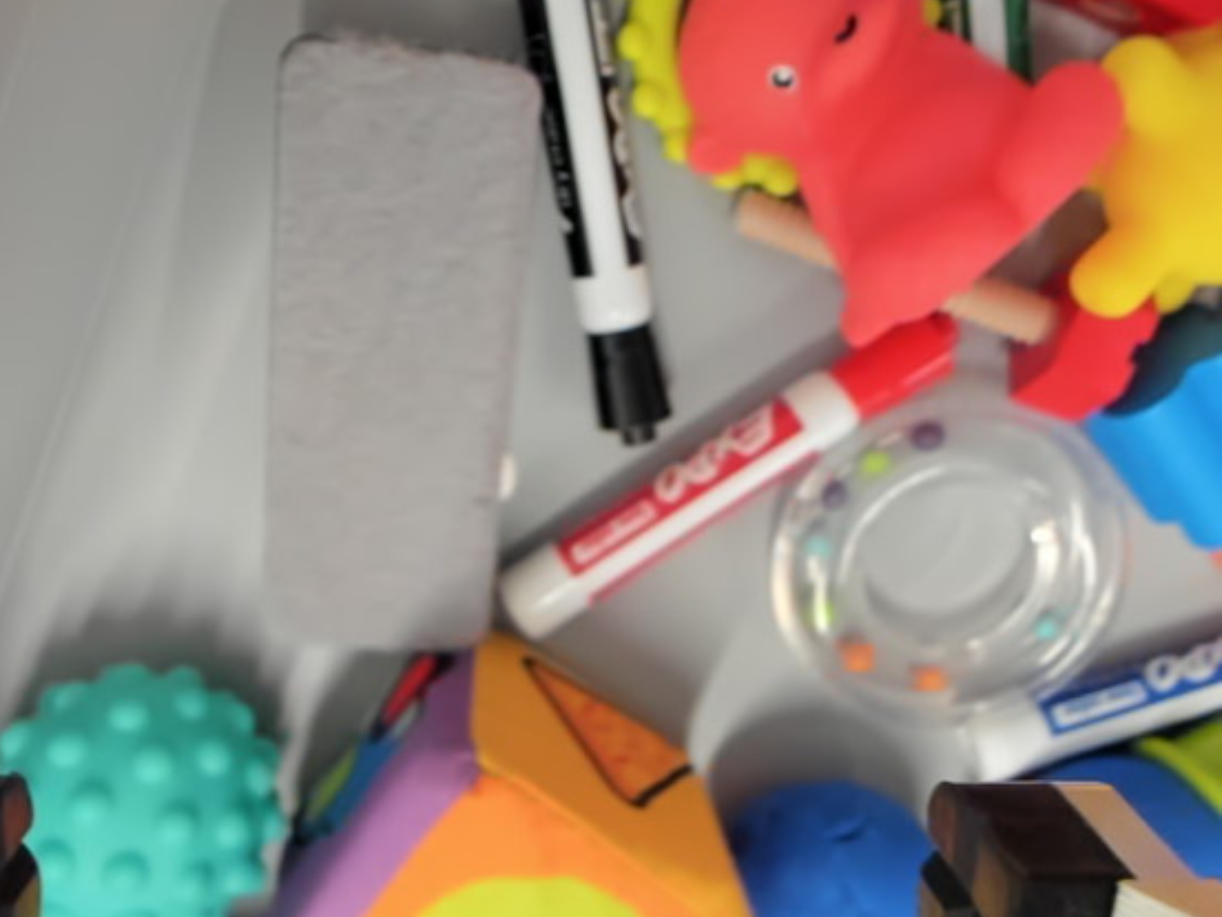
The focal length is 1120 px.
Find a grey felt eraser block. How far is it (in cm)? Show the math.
Position in the image: (408, 147)
Opposite edges: (385, 648), (411, 48)
Span in the image = sqrt((411 - 385)^2 + (648 - 48)^2) = 601 px
Physical span ≈ 12.7 cm
Depth = focal length * physical span / span in the image = 1120 * 12.7 / 601 = 23.7 cm
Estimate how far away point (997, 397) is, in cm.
26.2
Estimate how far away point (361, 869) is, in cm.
22.3
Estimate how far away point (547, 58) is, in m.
0.230
